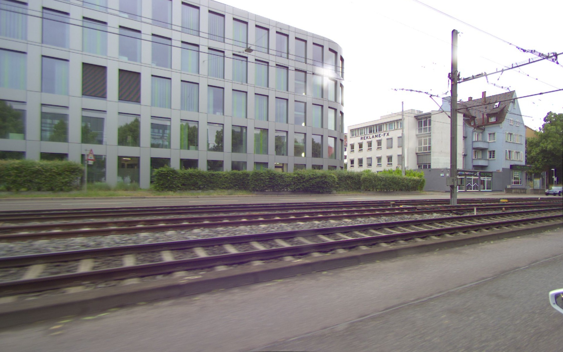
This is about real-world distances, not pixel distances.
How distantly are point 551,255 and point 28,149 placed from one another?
28.9 m

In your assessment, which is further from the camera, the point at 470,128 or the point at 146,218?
the point at 470,128

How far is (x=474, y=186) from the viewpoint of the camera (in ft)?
152

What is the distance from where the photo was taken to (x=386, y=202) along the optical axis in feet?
54.7

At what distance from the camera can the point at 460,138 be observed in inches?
1974

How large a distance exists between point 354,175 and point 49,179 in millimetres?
24408

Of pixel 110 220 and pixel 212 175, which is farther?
pixel 212 175

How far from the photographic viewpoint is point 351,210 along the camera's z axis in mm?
12643

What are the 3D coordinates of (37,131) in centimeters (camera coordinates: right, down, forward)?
(-1833, -331, 2152)

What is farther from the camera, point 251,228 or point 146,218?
point 146,218

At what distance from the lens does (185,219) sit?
9271 millimetres

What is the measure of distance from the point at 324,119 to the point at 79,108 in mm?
24703

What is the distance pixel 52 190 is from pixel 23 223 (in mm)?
12763

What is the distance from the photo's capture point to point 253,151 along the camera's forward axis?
3070 cm

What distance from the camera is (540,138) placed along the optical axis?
66590 millimetres

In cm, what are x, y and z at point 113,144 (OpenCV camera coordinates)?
(-1412, -271, 2402)

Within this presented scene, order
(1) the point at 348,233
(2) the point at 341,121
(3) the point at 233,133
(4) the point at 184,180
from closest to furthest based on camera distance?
1. (1) the point at 348,233
2. (4) the point at 184,180
3. (3) the point at 233,133
4. (2) the point at 341,121

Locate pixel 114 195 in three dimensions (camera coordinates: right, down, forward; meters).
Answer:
(-10.37, 1.03, 17.74)

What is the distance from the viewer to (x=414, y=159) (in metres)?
50.4

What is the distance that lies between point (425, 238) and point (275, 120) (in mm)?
27051

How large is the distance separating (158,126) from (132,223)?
25.7 metres

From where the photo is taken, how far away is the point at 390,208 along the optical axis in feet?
45.9

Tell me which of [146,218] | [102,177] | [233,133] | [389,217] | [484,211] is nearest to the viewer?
[146,218]
